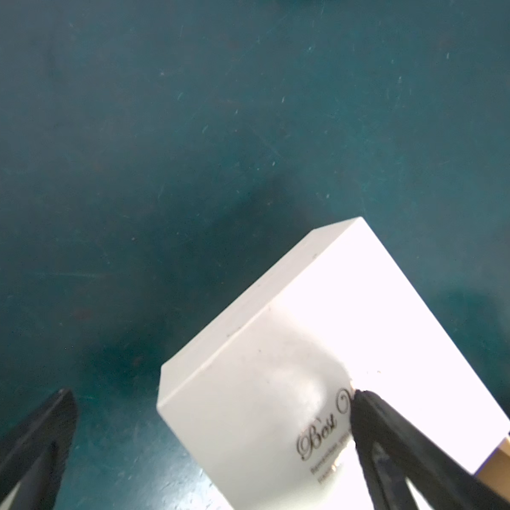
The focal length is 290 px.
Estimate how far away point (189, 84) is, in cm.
12.8
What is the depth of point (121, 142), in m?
0.123
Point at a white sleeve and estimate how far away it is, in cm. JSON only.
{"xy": [318, 353], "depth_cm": 9.1}
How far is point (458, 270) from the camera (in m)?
0.139
